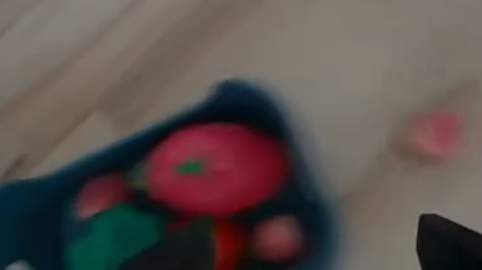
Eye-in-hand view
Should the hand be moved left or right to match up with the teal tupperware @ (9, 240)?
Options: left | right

left

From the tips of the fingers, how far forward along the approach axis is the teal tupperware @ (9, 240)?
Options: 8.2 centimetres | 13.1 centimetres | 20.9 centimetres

8.2 centimetres

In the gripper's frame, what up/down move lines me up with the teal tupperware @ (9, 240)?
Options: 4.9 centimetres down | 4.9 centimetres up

4.9 centimetres down

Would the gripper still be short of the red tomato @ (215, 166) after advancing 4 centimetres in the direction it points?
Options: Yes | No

Yes

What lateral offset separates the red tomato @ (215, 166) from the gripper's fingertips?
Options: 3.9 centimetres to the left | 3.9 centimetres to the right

3.9 centimetres to the left

